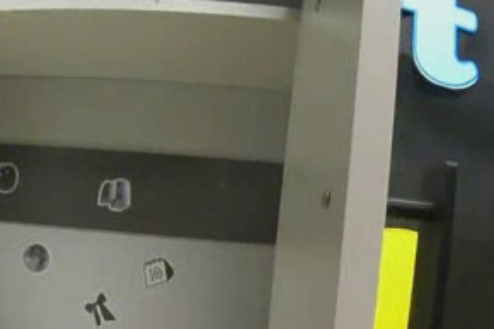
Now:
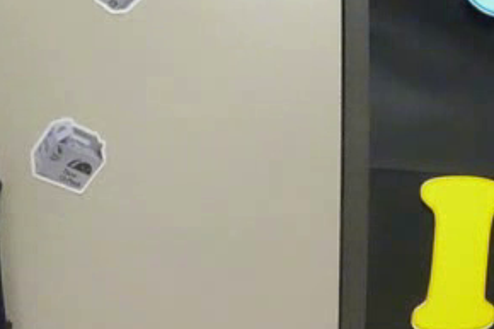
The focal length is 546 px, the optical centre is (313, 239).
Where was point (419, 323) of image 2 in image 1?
out of view
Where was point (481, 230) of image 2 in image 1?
[407, 280]
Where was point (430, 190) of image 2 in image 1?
hidden
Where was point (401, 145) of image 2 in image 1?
hidden
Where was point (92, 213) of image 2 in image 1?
moved
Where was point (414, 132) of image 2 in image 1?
hidden
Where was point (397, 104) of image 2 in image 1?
hidden
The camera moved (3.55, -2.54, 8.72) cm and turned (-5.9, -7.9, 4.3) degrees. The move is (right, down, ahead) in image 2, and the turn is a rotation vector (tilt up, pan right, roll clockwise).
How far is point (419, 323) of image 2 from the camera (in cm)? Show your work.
In image 1: out of view, so can't triangulate
Depth ≈ 102.9 cm
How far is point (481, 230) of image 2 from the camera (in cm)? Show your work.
In image 1: (407, 280)
Lens distortion: too large to triangulate
Depth ≈ 101.9 cm
